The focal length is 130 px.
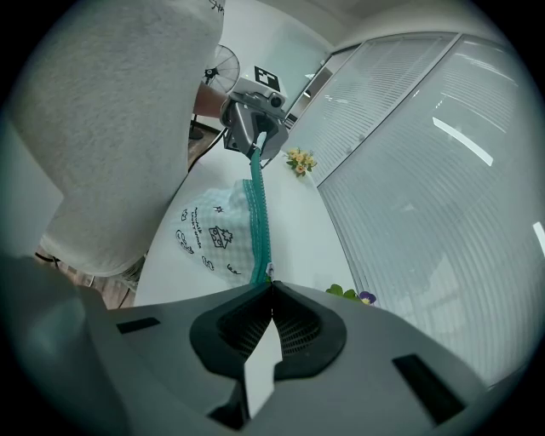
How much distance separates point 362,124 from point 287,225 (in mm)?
722

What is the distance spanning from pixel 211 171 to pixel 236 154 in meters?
0.171

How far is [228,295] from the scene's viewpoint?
7.7cm

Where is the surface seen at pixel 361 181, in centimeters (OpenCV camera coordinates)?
(40.8, -17.2, 51.7)

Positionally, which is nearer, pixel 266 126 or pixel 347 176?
pixel 266 126

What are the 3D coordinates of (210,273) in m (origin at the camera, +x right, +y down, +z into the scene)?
(-0.110, 0.097, 0.204)

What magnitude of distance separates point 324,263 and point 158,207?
46.1 centimetres

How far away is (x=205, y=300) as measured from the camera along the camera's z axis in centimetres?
6.7

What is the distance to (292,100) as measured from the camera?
1663 millimetres

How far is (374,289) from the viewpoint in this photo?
36.0 centimetres

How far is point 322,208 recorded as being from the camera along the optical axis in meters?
0.609

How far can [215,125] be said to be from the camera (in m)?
1.968

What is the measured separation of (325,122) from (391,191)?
79.4cm

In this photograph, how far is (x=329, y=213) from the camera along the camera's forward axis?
25.54 inches

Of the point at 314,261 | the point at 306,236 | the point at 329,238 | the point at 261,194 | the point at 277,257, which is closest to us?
the point at 261,194

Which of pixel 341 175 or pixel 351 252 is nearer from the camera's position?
pixel 351 252

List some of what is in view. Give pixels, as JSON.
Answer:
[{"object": "pouch", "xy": [213, 235]}, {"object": "zipper", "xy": [256, 214]}]

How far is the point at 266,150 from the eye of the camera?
0.154 metres
